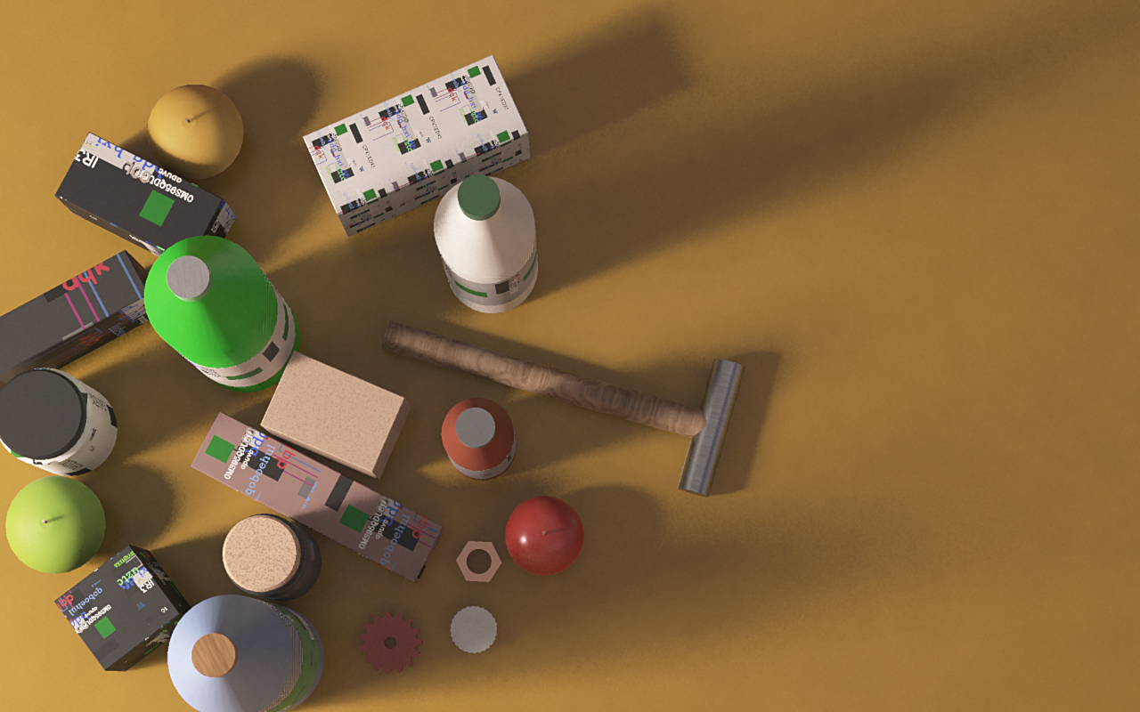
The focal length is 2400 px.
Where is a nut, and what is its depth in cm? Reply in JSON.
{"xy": [467, 554], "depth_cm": 193.9}
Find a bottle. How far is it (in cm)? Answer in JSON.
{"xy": [222, 313], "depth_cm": 171.3}
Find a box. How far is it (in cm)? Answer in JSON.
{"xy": [419, 145], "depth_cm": 190.4}
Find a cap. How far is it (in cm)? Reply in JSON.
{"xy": [474, 629], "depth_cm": 193.2}
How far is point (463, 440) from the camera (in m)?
1.817
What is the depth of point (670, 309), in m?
1.983
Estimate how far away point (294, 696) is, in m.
1.831
